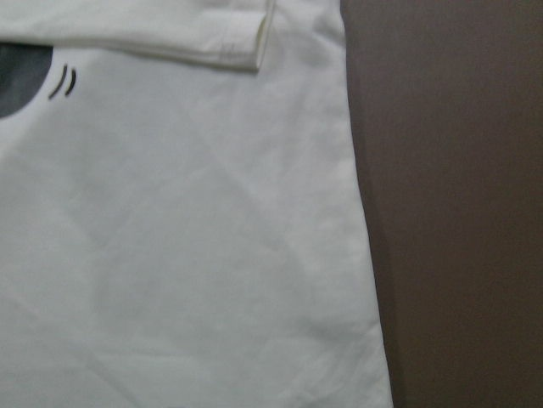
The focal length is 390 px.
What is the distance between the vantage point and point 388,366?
0.19 metres

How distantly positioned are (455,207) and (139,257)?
0.17m

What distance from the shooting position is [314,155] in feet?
0.67

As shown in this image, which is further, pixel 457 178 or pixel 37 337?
pixel 37 337

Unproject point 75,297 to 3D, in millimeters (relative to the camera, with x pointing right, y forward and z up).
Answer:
(-108, 215, -52)

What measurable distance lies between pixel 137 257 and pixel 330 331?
10.9cm

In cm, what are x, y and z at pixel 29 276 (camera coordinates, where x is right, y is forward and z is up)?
(-13.6, 21.8, -4.1)

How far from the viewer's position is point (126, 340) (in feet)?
0.69

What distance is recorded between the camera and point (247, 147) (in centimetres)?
20.9

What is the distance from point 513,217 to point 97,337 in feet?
0.73

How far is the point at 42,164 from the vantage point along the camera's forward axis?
22.1 centimetres

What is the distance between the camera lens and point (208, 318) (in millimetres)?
205

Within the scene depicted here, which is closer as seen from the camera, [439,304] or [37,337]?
[439,304]

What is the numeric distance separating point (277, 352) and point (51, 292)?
128mm

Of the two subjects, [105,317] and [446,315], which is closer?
[446,315]

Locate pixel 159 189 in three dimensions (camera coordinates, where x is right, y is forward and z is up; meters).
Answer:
(-0.061, 0.213, 0.007)

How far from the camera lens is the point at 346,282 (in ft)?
0.64

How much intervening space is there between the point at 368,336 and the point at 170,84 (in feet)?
0.55

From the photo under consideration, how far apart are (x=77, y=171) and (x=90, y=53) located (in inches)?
2.57

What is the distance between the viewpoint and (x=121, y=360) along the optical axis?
0.687 feet

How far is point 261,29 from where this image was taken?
213 mm
